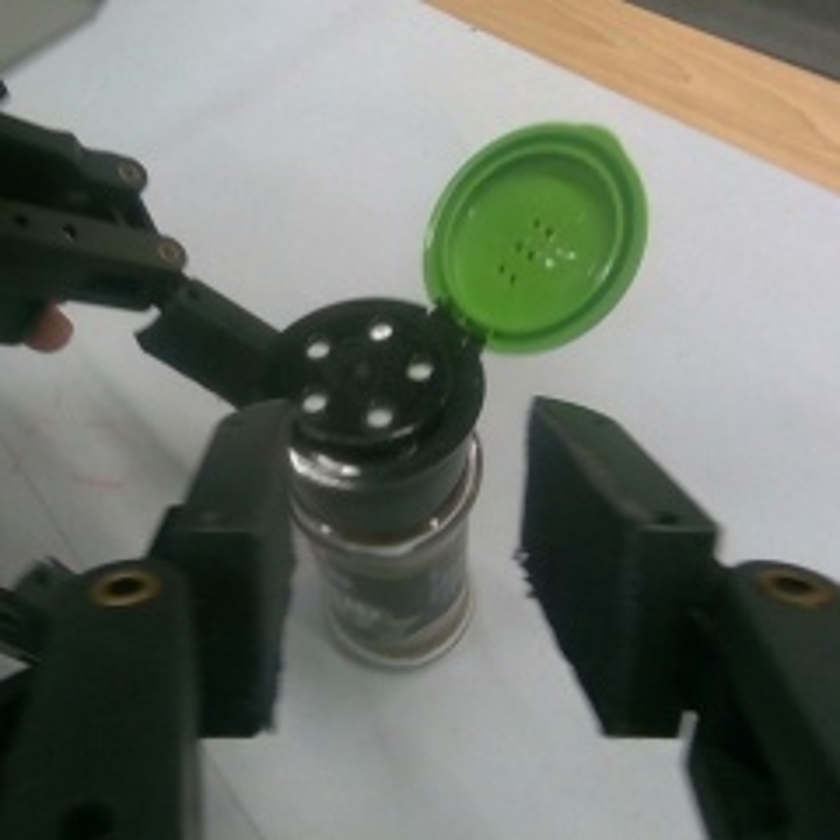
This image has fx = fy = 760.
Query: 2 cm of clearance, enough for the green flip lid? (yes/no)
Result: No.
